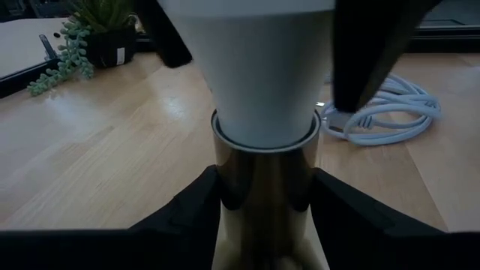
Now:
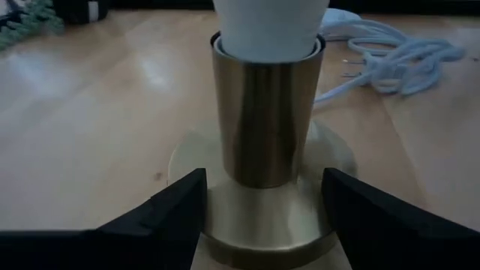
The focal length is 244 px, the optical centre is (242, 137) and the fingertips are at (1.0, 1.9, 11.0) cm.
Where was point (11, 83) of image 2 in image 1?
[45, 126]
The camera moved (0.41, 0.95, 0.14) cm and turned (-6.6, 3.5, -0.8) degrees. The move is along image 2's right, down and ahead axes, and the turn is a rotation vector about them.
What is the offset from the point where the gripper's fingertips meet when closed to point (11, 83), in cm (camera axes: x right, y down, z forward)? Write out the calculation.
Match in image 1: (45, 126)
Lens distortion: small
Without the rotation = (45, 126) rotated by (6.6, -3.5, 0.8) degrees = (17, 93)
Disparity in y = 93 - 83 = 10 px
Pixels from centre = 93 - 137 = -44 px
Depth = (focal length × move down - pixels from centre × move ahead) / disparity = (244 × 0.95 - (-44) × 0.14) / 10 = (231.8 - (-6.16)) / 10 = 237.96 / 10 = 23.8 cm
Right of the camera ≈ -22.8 cm
Down from the camera ≈ -5.4 cm
Offset = (right, down, depth) - fingertips = (-22.8, -5.4, 23.8) - (1.0, 1.9, 11.0) = (-23.8, -7.3, 12.8) cm
If I closed now, would that point be between the fingertips? no
